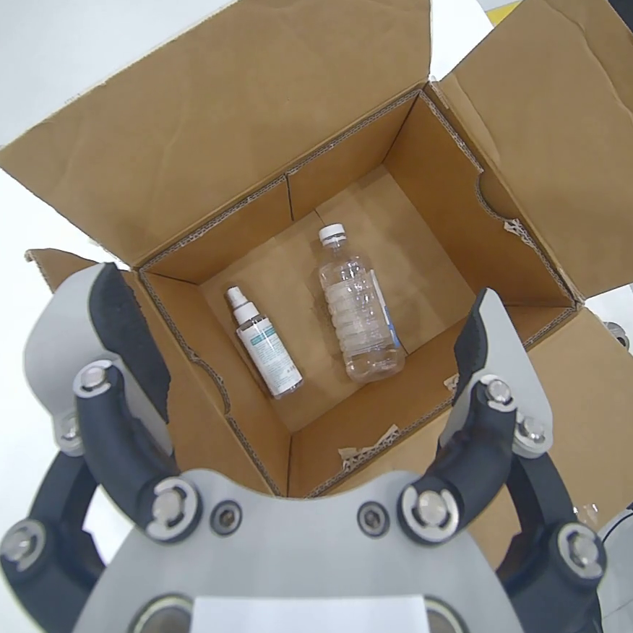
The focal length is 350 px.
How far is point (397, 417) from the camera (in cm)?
29.0
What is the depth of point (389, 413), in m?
0.308
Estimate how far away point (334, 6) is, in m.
0.217
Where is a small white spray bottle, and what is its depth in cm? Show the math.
Pixel: (264, 345)
Endpoints: (230, 287), (290, 392)
Apparent size = sqrt((290 - 230)**2 + (392 - 287)**2) = 121 px
Real size ~ 13.8 cm
Depth = focal length * real size / apparent size = 350 * 13.8 / 121 = 39.9 cm
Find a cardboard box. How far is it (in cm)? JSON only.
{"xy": [467, 238], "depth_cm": 37.4}
